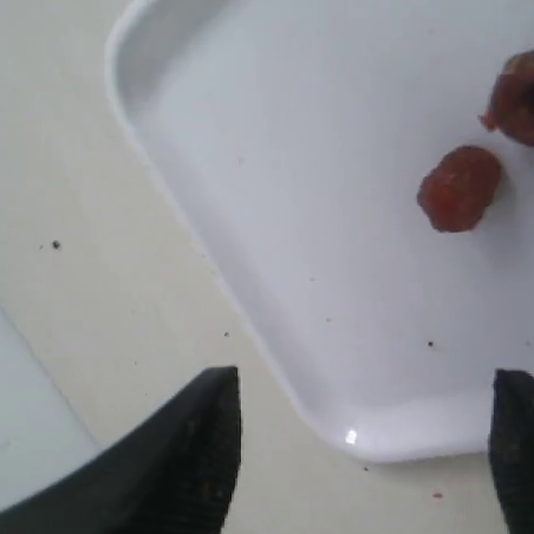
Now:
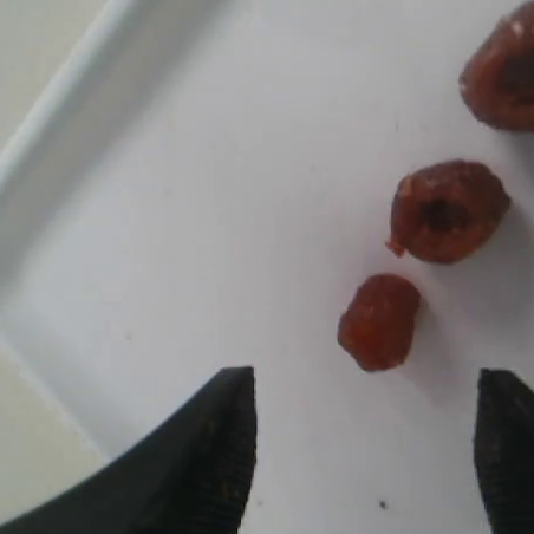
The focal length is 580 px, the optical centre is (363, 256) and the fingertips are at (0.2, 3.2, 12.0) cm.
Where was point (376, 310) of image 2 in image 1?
[457, 178]
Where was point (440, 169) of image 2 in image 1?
out of view
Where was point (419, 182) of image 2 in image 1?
[527, 63]
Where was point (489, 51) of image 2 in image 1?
out of view
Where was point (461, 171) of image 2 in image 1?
out of view
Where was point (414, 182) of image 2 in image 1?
[521, 62]
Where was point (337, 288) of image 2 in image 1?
[426, 153]
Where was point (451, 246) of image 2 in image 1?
out of view
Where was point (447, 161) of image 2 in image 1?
out of view
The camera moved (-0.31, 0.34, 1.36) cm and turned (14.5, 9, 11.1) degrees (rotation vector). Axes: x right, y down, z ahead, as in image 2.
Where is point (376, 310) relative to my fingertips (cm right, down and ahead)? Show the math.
Same point in image 1: (457, 178)
Lens distortion: small, but there's too little parallax to triangulate reliably
Depth ≈ 14.6 cm
Right of the camera = (x − centre x) × depth / focal length = (376 − 363) × 14.6 / 580 = 0.3 cm
Down from the camera = (y − centre y) × depth / focal length = (310 − 256) × 14.6 / 580 = 1.4 cm
Offset = (right, down, depth) − fingertips = (0.3, 1.4, 14.6) − (0.2, 3.2, 12.0) = (0.1, -1.8, 2.6) cm
Between the fingers? no
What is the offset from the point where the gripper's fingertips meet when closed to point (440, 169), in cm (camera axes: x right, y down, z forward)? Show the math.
Same point in image 1: out of view, so can't triangulate
Depth ≈ 13.3 cm
Right of the camera = (x − centre x) × depth / focal length = (440 − 363) × 13.3 / 580 = 1.8 cm
Down from the camera = (y − centre y) × depth / focal length = (169 − 256) × 13.3 / 580 = -2.0 cm
Offset = (right, down, depth) − fingertips = (1.8, -2.0, 13.3) − (0.2, 3.2, 12.0) = (1.6, -5.2, 1.3) cm
Between the fingers? no
